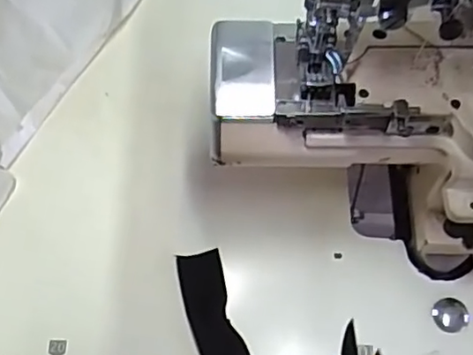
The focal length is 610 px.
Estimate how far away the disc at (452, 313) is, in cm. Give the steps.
Endpoints: (431, 315), (469, 315)
True span ≈ 2.5 cm
Span in the image = 469 − 431 = 38 px
Depth = focal length × true span / span in the image = 610 × 2.5 / 38 = 40.1 cm
